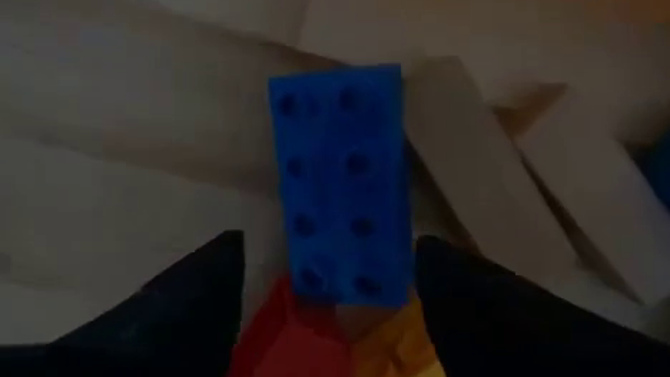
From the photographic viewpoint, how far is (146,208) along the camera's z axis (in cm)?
14.3

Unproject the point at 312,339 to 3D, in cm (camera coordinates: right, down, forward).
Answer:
(-0.7, 4.2, 13.2)

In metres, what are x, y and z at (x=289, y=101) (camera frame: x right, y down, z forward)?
(-0.012, -0.023, 0.123)

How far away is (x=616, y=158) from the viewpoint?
15.1 cm

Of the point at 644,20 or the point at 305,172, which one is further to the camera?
the point at 644,20

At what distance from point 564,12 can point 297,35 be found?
8.5 cm

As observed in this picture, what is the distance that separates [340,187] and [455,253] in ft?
0.131

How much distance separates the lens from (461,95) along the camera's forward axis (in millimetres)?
137

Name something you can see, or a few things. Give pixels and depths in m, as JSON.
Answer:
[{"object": "blue brick", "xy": [340, 181], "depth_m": 0.125}]

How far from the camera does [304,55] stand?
0.140 metres

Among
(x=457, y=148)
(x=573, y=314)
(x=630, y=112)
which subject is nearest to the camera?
(x=573, y=314)

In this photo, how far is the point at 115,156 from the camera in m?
0.137

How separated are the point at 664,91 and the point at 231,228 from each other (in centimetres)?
15.0

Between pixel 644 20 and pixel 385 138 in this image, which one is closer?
pixel 385 138

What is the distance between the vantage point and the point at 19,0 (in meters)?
0.122

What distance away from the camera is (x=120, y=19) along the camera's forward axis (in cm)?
12.8

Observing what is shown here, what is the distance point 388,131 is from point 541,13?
0.071 metres

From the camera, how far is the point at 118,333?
5.9 centimetres
